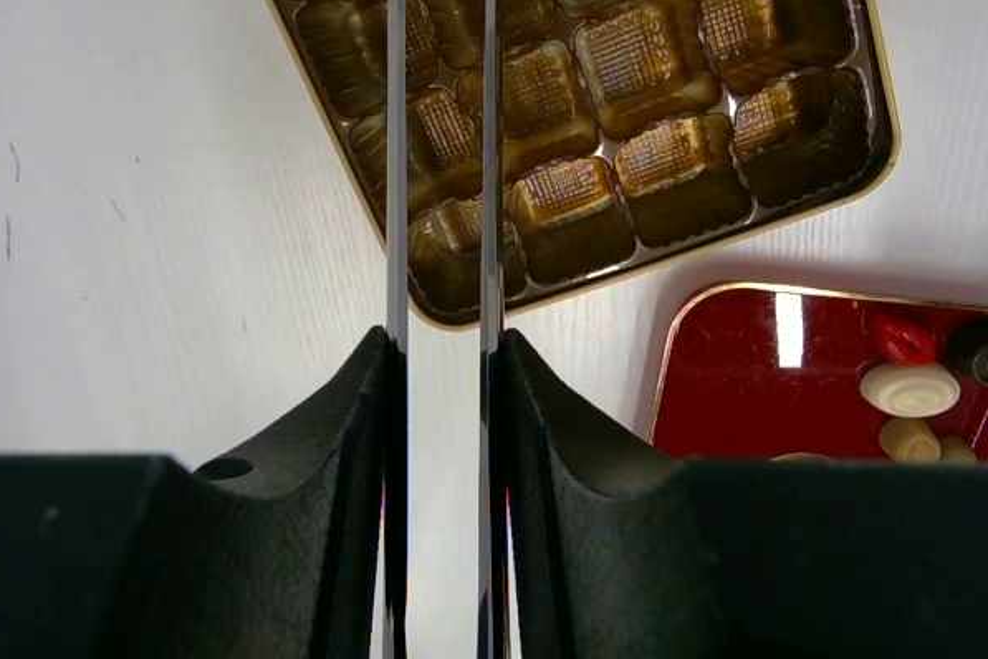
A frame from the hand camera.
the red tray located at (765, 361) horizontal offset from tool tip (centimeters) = right by 15
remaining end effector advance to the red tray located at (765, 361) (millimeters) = 76
